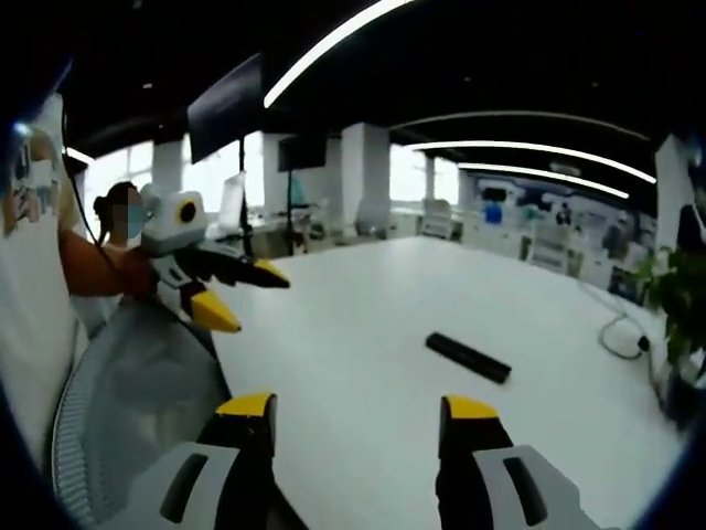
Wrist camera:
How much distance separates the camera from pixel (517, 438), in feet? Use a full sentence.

Looking through the camera, pixel (517, 438) is about 0.6ft away.

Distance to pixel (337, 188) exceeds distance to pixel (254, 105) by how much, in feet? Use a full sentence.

With pixel (254, 105) set to zero depth, pixel (337, 188) sits at 11.3ft.

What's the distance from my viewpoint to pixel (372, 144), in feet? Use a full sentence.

In camera coordinates, pixel (372, 144) has a depth of 12.0ft.

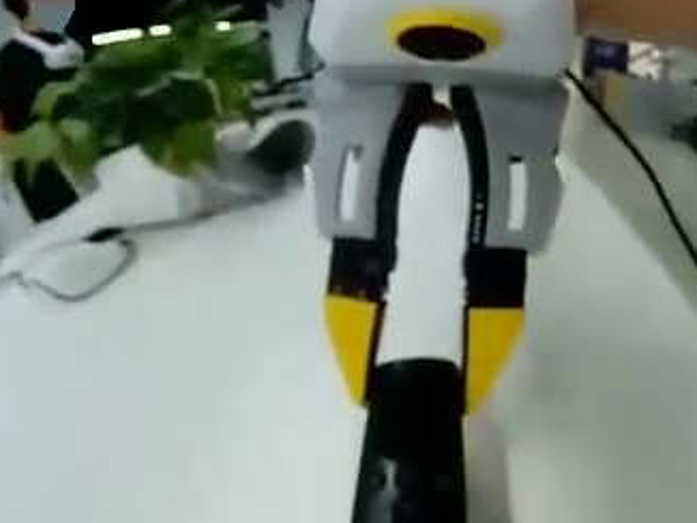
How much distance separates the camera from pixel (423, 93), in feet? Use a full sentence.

Looking through the camera, pixel (423, 93) is about 0.5ft away.

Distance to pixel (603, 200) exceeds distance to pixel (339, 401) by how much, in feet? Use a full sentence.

With pixel (339, 401) set to zero depth, pixel (603, 200) sits at 0.7ft.

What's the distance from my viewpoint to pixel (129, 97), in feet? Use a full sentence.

In camera coordinates, pixel (129, 97) has a depth of 1.7ft.

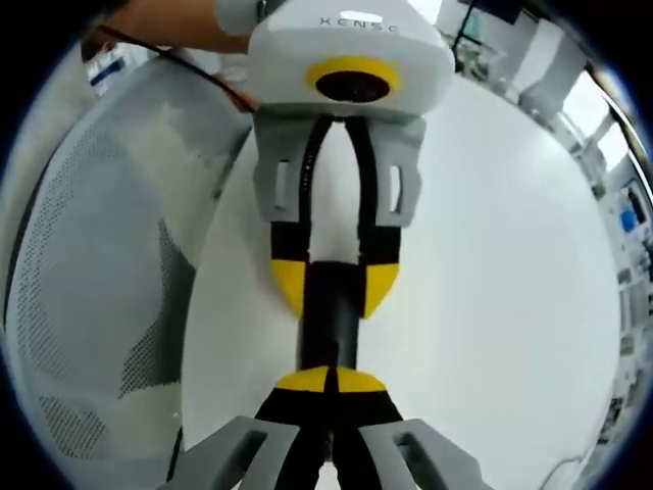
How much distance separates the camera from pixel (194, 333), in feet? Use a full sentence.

Looking through the camera, pixel (194, 333) is about 0.5ft away.

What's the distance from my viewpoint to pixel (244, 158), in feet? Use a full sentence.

In camera coordinates, pixel (244, 158) has a depth of 0.7ft.

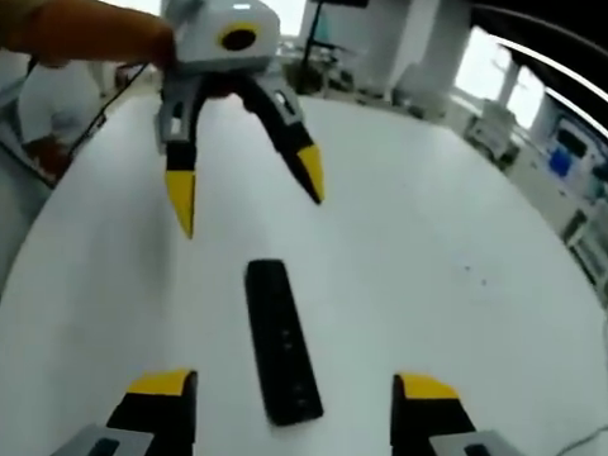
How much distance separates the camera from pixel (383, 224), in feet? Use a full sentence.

Looking through the camera, pixel (383, 224) is about 1.2ft away.

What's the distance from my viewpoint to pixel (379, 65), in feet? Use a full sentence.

In camera coordinates, pixel (379, 65) has a depth of 10.0ft.

